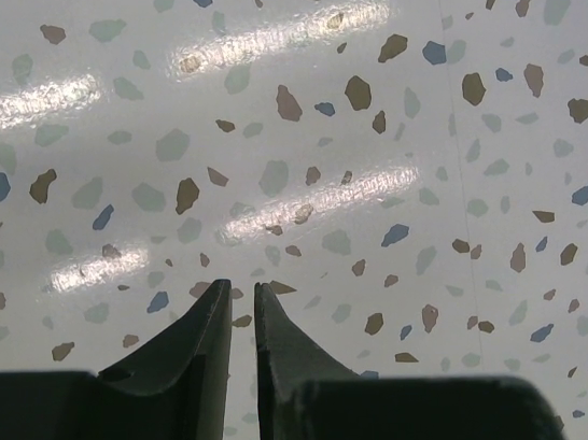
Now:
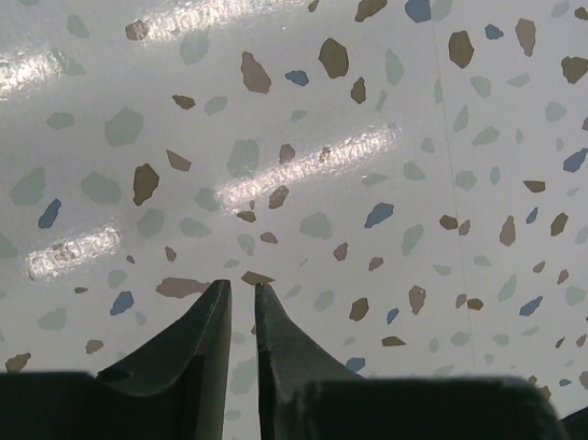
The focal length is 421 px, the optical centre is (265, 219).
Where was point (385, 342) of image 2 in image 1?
[397, 358]
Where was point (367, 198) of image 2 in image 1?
[385, 219]
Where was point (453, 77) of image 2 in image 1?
[466, 114]
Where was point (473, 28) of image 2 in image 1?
[484, 71]
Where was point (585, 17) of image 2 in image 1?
out of view
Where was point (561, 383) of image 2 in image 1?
[574, 414]
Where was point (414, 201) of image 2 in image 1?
[428, 224]
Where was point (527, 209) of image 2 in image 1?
[536, 237]
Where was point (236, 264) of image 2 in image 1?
[262, 273]
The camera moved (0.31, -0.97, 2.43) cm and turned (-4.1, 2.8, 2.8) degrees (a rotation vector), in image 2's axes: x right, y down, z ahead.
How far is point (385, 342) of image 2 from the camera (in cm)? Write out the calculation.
Same point in image 1: (397, 358)
Lens distortion: small
Without the rotation = (397, 358) rotated by (4.1, -2.8, -2.8) degrees = (378, 318)
Disparity in y = 318 - 342 = -24 px
Pixels from centre = 318 - 219 = 99 px
Depth = (focal length · move down - pixels from centre · move ahead) / disparity = (421 · (-0.97) - 99 · 2.43) / (-24) = (-408.37 - 240.57) / (-24) = -648.94 / (-24) = 27.0 cm
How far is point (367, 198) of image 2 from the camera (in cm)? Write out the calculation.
Same point in image 1: (385, 219)
Lens distortion: small
Without the rotation = (385, 219) rotated by (4.1, -2.8, -2.8) degrees = (362, 184)
Disparity in y = 184 - 198 = -14 px
Pixels from centre = 184 - 219 = -35 px
Depth = (focal length · move down - pixels from centre · move ahead) / disparity = (421 · (-0.97) - (-35) · 2.43) / (-14) = (-408.37 - (-85.05)) / (-14) = -323.32 / (-14) = 23.1 cm
